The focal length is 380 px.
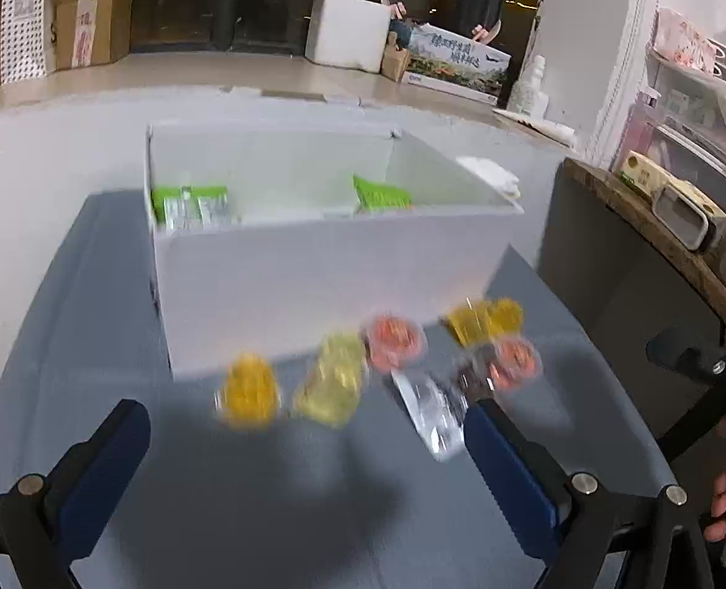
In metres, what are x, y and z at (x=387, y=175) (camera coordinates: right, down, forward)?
(0.033, -0.144, 0.453)

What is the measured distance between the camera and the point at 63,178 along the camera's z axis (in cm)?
38.3

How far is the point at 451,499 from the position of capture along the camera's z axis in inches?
8.57

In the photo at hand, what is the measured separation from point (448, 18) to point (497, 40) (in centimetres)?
18.1

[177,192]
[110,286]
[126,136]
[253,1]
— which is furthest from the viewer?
[253,1]

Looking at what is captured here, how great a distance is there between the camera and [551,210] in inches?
30.32

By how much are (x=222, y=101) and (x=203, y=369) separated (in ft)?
1.156

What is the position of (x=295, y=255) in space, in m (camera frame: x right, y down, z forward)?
(-0.038, -0.022, 0.213)

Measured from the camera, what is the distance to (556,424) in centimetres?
28.5

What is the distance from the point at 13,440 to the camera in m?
0.153

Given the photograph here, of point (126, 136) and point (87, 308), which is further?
point (126, 136)

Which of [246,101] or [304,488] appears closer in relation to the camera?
[304,488]

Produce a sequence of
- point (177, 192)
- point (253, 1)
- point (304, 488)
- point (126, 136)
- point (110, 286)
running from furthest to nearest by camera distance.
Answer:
1. point (253, 1)
2. point (126, 136)
3. point (177, 192)
4. point (110, 286)
5. point (304, 488)

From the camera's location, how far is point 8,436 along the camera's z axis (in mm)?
153

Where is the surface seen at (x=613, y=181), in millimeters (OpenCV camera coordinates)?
(536, -230, 654)

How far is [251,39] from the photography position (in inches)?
31.78

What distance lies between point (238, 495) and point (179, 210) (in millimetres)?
246

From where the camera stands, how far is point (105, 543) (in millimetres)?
137

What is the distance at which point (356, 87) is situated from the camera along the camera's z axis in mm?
569

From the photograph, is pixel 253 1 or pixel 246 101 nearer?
pixel 246 101

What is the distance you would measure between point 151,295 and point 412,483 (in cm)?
25.0

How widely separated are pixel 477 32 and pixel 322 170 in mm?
752

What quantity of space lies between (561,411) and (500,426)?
25.9cm
